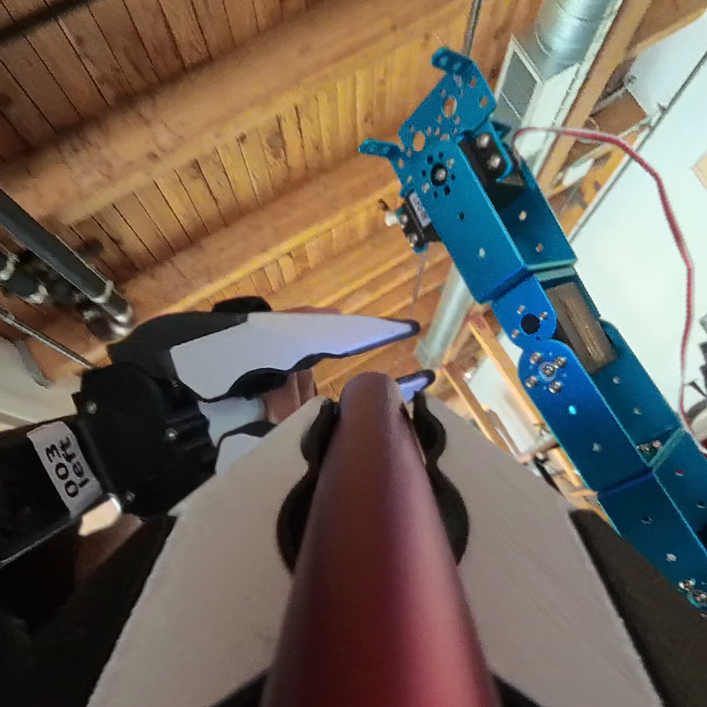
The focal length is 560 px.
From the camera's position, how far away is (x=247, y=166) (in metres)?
3.642

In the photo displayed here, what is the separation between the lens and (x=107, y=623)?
71 mm

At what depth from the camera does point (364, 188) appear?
409.2cm

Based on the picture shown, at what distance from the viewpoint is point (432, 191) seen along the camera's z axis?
242mm

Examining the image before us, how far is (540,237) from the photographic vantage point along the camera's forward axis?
0.877 feet

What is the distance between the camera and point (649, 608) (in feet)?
0.227

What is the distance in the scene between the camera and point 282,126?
354.4 centimetres

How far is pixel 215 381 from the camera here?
0.228 meters

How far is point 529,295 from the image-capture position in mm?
228
